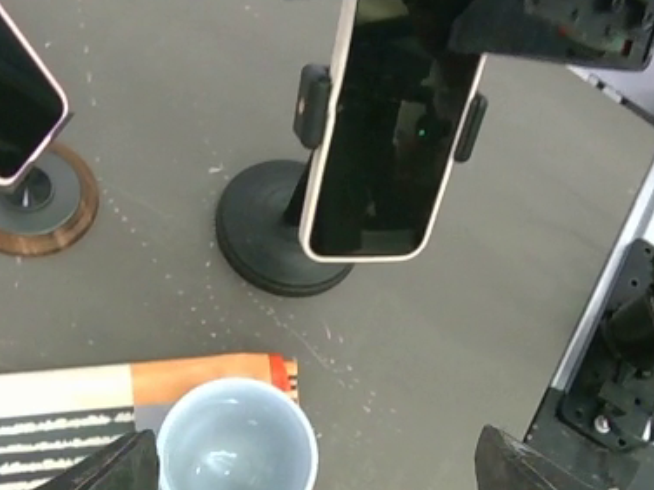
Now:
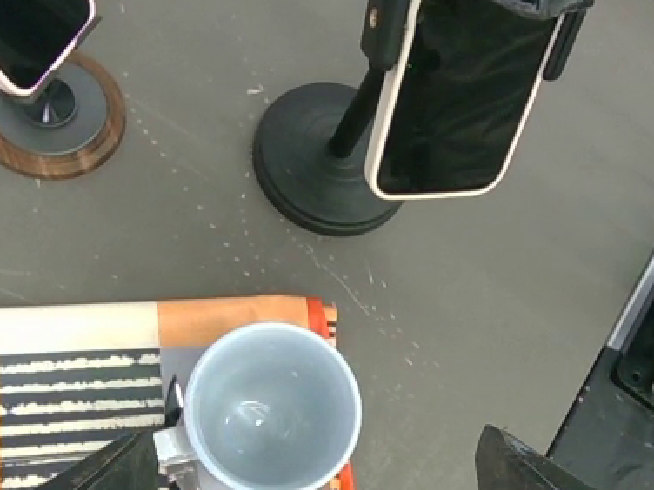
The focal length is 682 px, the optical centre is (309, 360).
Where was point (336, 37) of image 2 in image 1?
[288, 119]
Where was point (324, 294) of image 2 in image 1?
[285, 350]
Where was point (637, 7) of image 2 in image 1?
[559, 82]
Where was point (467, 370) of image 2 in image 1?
[421, 415]
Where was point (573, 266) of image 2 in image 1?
[515, 315]
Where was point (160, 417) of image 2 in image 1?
hidden
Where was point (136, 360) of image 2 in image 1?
[112, 418]
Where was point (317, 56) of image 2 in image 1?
[271, 136]
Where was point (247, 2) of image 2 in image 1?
[207, 91]
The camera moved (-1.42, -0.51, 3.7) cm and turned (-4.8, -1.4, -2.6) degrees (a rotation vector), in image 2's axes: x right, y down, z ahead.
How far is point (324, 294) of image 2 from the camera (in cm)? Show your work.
In image 1: (285, 350)
Lens distortion: small
Without the rotation = (285, 350) rotated by (4.8, 1.4, 2.6) degrees = (303, 292)
Parallax in x = 303 − 324 = -21 px
Pixels from centre = 303 − 309 = -6 px
Depth = (focal length × move right − pixels from centre × move ahead) ÷ parallax = (682 × (-1.42) − (-6) × 3.7) ÷ (-21) = (-968.44 − (-22.2)) ÷ (-21) = -946.24 ÷ (-21) = 45.1 cm
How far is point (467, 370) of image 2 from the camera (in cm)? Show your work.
In image 1: (421, 415)
Lens distortion: small
Without the rotation = (421, 415) rotated by (4.8, 1.4, 2.6) degrees = (436, 363)
Parallax in x = 436 − 467 = -31 px
Pixels from centre = 436 − 309 = 127 px
Depth = (focal length × move right − pixels from centre × move ahead) ÷ parallax = (682 × (-1.42) − 127 × 3.7) ÷ (-31) = (-968.44 − 469.9) ÷ (-31) = -1438.34 ÷ (-31) = 46.4 cm
